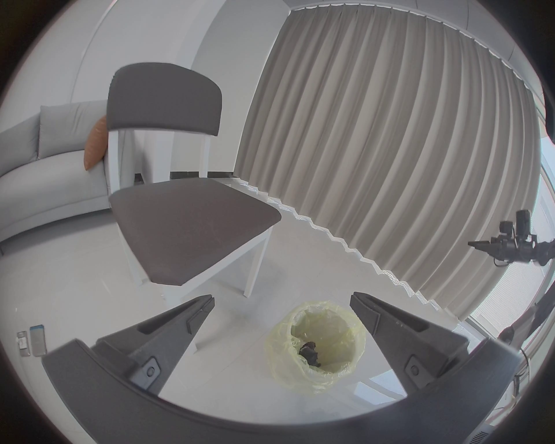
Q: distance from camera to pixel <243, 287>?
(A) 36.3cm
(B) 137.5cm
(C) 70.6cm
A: C
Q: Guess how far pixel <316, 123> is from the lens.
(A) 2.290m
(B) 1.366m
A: B
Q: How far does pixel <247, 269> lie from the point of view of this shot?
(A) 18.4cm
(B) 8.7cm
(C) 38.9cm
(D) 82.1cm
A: D
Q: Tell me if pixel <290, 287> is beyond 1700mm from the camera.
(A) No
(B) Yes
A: A
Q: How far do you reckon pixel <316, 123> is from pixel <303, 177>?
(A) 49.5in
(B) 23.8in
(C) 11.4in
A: B
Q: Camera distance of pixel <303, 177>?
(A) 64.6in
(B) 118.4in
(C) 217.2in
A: A
